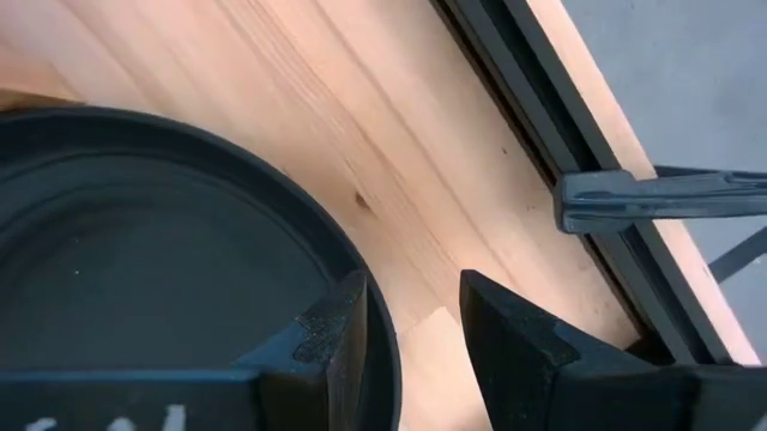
* **tip-to-clamp at pixel column 659, row 198 offset:** 0.083 meters right; 0.017 meters up; 0.028 meters forward
